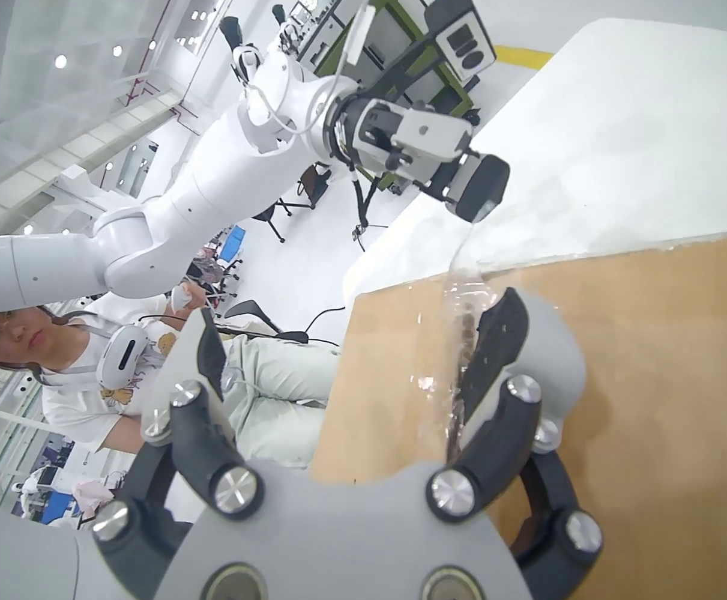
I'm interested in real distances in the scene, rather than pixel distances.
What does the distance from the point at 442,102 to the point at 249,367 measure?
5.171 ft

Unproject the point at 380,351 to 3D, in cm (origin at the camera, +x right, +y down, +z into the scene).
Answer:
(0.9, 3.5, 19.3)

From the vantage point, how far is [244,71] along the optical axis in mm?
2283

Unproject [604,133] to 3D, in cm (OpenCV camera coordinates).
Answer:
(27.2, -18.8, 30.1)

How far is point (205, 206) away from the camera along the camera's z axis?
0.316 m

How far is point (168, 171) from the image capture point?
16.758ft

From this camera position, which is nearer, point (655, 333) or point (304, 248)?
point (655, 333)

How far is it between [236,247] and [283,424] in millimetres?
3413

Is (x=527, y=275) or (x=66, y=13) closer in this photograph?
(x=527, y=275)

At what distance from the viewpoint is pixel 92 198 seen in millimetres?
4483

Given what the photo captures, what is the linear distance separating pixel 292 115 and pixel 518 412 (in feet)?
0.989

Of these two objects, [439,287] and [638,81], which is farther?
[638,81]

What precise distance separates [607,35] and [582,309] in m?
0.481

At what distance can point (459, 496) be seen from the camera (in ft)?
0.185

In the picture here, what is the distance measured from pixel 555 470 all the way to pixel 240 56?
10.610 ft

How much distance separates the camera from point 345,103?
0.779ft

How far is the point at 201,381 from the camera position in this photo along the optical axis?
0.081 metres

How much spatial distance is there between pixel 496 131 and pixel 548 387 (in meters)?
0.482

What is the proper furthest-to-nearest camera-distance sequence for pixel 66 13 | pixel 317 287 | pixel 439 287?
pixel 66 13, pixel 317 287, pixel 439 287

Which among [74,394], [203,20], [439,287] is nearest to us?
[439,287]

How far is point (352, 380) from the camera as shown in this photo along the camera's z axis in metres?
0.206

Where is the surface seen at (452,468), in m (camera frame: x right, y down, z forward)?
(0.019, 0.037, 0.062)

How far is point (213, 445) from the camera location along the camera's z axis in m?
0.065
